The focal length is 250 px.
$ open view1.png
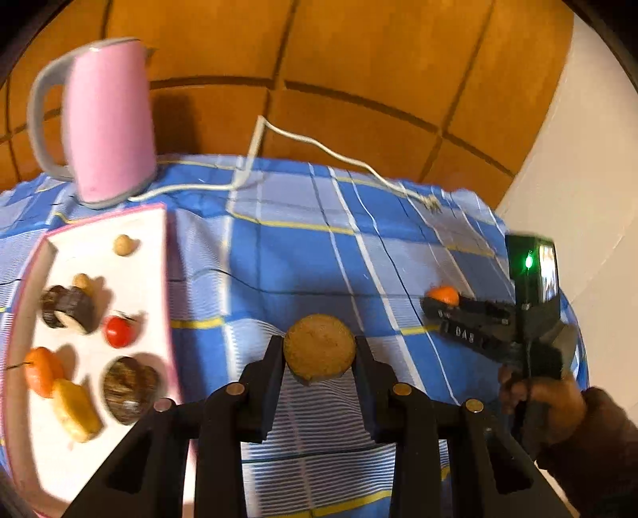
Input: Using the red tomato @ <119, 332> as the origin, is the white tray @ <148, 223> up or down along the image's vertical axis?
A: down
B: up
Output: B
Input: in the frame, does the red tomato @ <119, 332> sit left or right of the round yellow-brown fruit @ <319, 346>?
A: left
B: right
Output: A
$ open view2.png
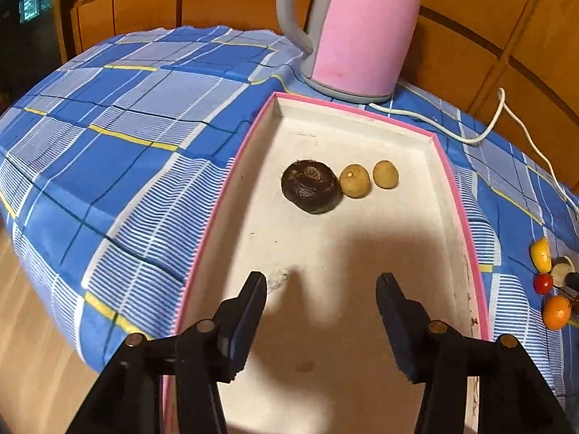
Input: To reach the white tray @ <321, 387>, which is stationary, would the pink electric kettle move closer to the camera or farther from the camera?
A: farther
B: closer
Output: B
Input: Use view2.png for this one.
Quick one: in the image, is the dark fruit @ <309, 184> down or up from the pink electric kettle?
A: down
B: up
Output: A
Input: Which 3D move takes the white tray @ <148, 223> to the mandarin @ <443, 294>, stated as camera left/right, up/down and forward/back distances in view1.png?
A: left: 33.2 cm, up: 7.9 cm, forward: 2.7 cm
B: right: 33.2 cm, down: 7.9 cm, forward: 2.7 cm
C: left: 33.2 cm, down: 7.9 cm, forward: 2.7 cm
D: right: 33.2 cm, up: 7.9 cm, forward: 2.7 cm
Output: B
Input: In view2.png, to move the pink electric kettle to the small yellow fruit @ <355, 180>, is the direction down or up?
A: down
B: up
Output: A
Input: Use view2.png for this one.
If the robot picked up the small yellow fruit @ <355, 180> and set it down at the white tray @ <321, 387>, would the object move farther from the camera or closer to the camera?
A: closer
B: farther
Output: A
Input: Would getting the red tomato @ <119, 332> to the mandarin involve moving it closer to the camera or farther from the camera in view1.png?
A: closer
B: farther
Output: B
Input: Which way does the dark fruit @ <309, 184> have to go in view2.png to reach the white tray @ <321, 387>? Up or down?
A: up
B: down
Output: B
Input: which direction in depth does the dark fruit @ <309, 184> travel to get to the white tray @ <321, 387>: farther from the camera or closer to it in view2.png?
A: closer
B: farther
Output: A
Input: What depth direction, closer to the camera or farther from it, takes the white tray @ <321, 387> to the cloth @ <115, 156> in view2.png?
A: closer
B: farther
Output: B
